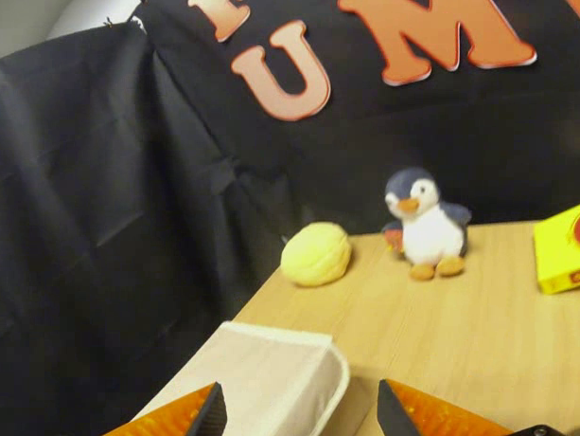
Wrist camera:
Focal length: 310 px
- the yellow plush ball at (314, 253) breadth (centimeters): 14.7
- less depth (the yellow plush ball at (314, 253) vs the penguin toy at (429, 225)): penguin toy
